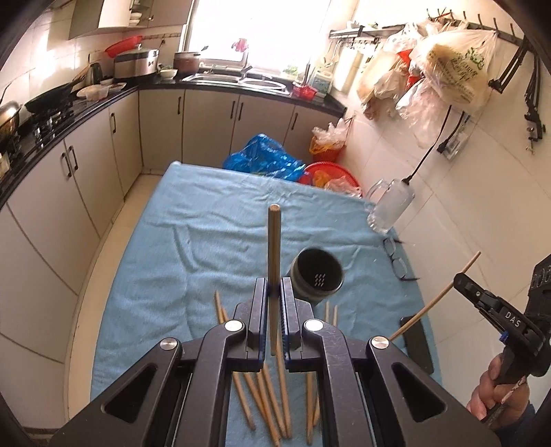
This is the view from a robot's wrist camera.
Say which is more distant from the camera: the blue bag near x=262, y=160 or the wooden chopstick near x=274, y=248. The blue bag.
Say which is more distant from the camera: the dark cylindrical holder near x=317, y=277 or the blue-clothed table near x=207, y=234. The blue-clothed table.
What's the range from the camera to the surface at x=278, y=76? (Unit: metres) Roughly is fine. 1.46 metres.
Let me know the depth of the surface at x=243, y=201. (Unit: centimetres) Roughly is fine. 50 centimetres.
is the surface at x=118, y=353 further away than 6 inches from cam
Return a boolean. True
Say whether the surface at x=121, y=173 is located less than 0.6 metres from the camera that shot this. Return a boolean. False
